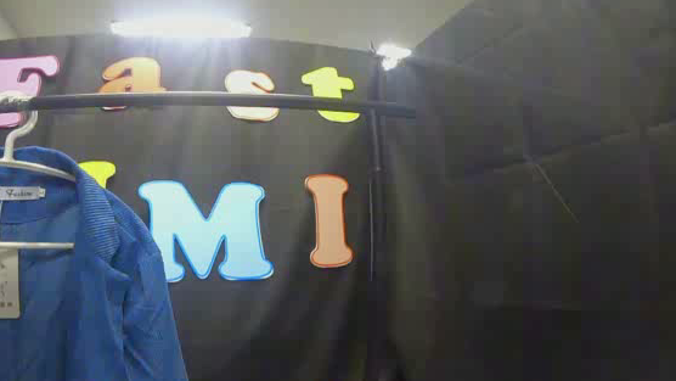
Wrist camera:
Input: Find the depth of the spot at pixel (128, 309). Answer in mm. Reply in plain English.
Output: 393 millimeters, roughly.
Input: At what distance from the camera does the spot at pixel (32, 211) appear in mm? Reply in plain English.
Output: Estimated at 321 millimeters.
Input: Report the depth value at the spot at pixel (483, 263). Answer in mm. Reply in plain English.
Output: 873 millimeters.
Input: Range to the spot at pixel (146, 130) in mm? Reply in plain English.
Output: The camera is 1023 millimeters from the spot at pixel (146, 130).
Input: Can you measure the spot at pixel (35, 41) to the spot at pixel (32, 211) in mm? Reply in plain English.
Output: Estimated: 1151 millimeters.
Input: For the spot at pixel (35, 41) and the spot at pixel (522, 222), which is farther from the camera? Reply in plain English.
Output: It's the spot at pixel (35, 41).
